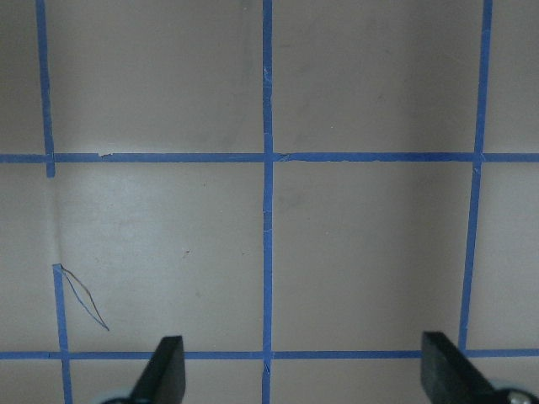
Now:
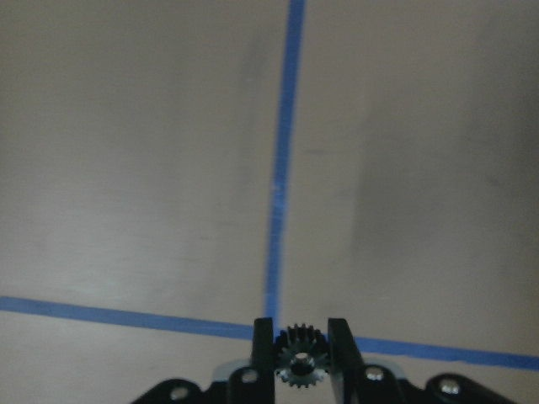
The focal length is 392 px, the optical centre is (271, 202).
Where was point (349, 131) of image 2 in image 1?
[302, 32]
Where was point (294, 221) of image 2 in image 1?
[276, 88]
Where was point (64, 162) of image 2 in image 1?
[142, 68]
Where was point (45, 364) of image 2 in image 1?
[143, 190]
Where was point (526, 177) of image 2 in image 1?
[405, 48]
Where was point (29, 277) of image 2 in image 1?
[129, 138]
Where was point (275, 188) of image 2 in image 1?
[264, 70]
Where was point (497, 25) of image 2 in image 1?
out of view
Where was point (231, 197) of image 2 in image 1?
[239, 78]
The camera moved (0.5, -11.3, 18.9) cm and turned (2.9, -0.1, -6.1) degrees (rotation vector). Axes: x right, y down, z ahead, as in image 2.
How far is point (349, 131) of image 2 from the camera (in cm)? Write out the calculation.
Same point in image 1: (302, 32)
Lens distortion: small
With the camera's turn undone = (302, 32) rotated by (-2.9, 0.1, 6.1) degrees = (319, 59)
Parallax in y = 59 − 131 = -72 px
Pixels from centre = 59 − 202 = -143 px
Depth = (focal length × move down − pixels from centre × move ahead) ÷ parallax = (392 × (-11.3) − (-143) × 18.9) ÷ (-72) = (-4429.6 − (-2702.7)) ÷ (-72) = -1726.9 ÷ (-72) = 24.0 cm
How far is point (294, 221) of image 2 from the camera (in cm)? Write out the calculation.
Same point in image 1: (276, 88)
Lens distortion: small
With the camera's turn undone = (276, 88) rotated by (-2.9, 0.1, 6.1) degrees = (287, 110)
Parallax in y = 110 − 221 = -111 px
Pixels from centre = 110 − 202 = -92 px
Depth = (focal length × move down − pixels from centre × move ahead) ÷ parallax = (392 × (-11.3) − (-92) × 18.9) ÷ (-111) = (-4429.6 − (-1738.8)) ÷ (-111) = -2690.8 ÷ (-111) = 24.2 cm
